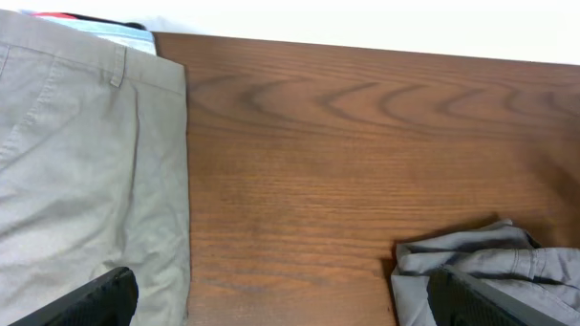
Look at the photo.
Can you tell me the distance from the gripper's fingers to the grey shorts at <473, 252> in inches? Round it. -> 16 inches.
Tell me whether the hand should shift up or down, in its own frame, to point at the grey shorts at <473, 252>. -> Down.
